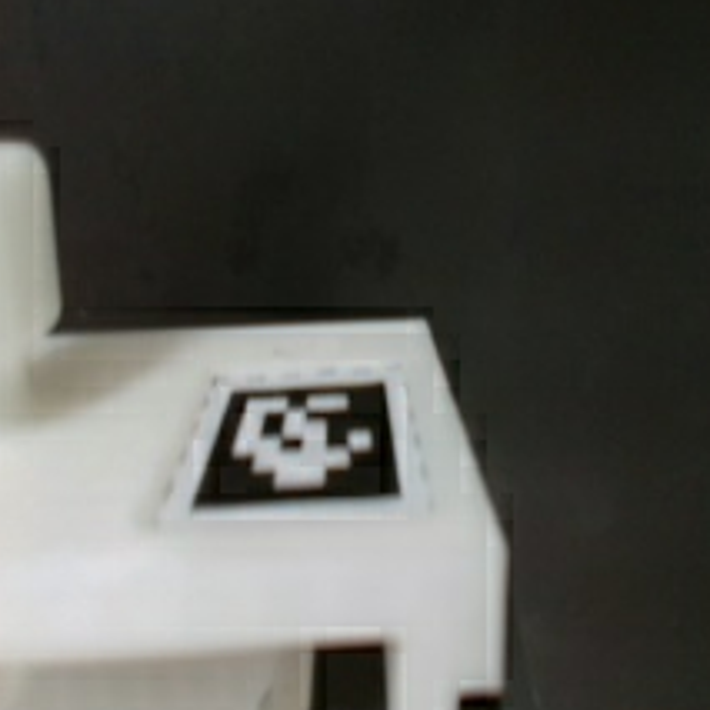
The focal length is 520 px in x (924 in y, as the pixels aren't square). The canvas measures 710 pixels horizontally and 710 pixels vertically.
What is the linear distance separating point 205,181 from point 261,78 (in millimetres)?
20

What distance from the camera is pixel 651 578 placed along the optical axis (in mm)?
151

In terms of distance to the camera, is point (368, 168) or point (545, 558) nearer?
point (368, 168)

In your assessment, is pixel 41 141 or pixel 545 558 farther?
pixel 545 558

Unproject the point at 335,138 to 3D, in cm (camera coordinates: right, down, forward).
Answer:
(-0.5, -3.0, 12.7)

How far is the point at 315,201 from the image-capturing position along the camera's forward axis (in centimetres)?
13.0

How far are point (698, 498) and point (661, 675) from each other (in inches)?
1.29

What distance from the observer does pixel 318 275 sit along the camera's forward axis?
0.13m

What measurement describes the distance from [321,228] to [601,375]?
77 mm

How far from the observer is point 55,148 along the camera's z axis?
0.12 metres

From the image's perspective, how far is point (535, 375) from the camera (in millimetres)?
140

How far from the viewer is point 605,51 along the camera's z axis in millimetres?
126

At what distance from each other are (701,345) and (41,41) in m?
0.17

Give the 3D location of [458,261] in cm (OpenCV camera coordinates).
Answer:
(2.6, -1.3, 13.4)

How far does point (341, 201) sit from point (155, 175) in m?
0.04

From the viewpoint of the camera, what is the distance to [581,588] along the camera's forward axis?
0.15 metres

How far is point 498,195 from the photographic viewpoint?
131mm

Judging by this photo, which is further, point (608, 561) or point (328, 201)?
point (608, 561)

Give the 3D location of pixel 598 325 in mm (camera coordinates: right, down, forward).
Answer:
(64, -4, 138)

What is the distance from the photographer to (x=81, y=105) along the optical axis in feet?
0.41
